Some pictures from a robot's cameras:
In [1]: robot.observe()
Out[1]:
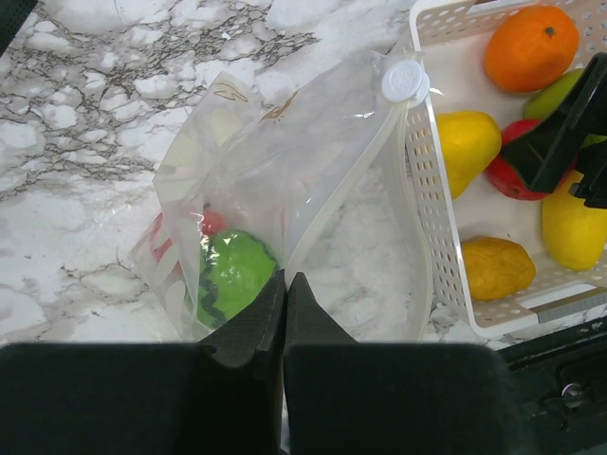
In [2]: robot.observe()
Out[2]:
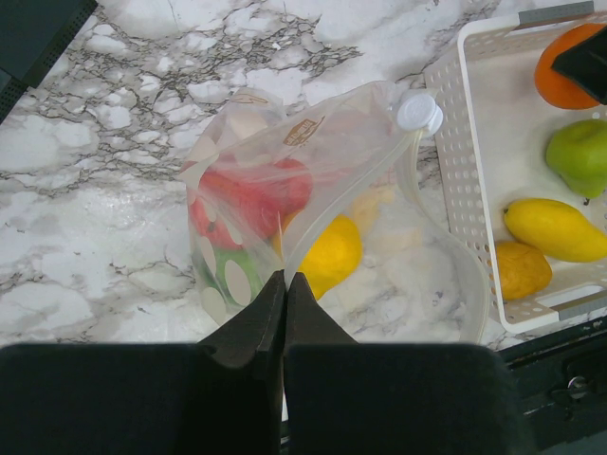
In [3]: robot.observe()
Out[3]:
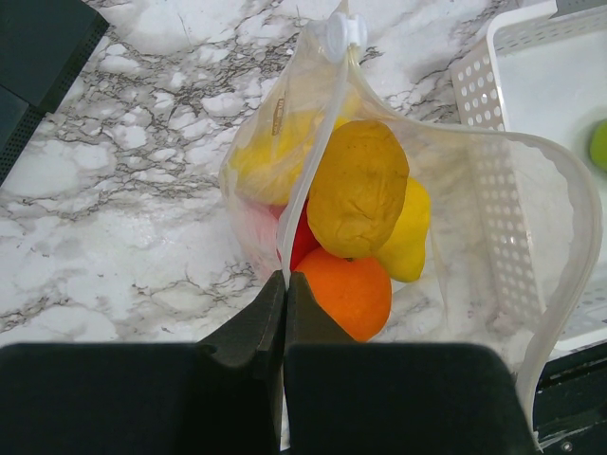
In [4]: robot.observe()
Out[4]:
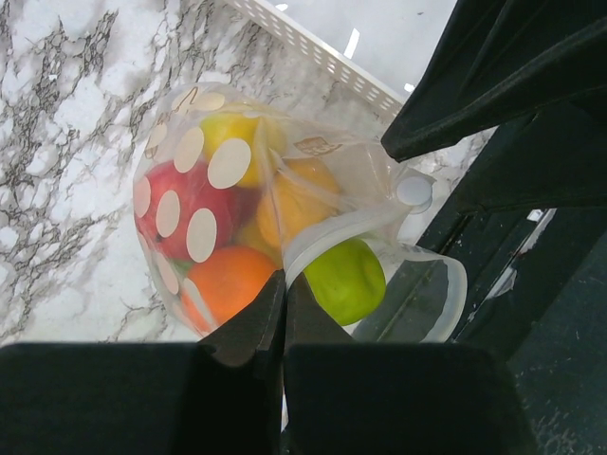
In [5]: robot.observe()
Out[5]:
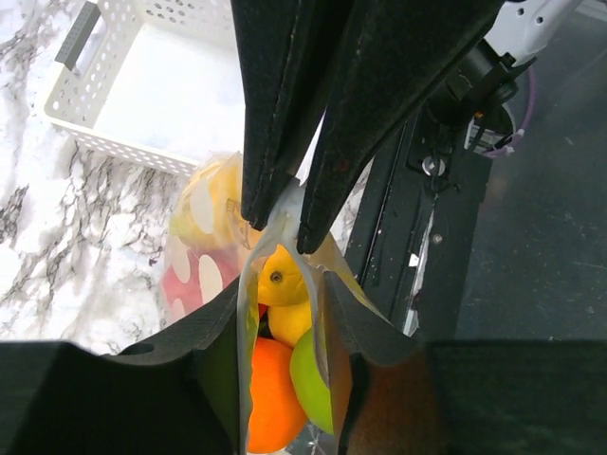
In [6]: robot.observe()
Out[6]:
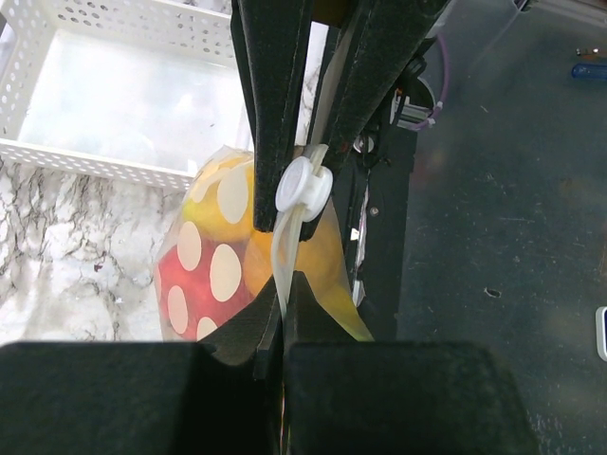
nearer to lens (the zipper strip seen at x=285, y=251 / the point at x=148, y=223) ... the zipper strip seen at x=285, y=251
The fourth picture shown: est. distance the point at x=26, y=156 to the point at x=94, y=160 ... 2.8 inches
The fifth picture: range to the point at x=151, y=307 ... 16.2 inches
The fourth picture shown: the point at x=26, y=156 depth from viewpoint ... 14.8 inches
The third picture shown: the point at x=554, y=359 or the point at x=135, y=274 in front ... the point at x=135, y=274
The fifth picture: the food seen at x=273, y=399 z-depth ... 9.6 inches
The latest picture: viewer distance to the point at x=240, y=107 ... 19.7 inches
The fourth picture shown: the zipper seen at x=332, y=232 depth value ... 5.5 inches
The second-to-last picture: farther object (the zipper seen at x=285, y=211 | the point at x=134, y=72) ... the point at x=134, y=72
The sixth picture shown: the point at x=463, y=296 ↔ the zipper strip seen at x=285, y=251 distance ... 17.9 inches
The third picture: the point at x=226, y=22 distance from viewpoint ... 14.0 inches
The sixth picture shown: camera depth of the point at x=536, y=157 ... 22.6 inches
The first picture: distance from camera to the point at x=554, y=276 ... 15.6 inches
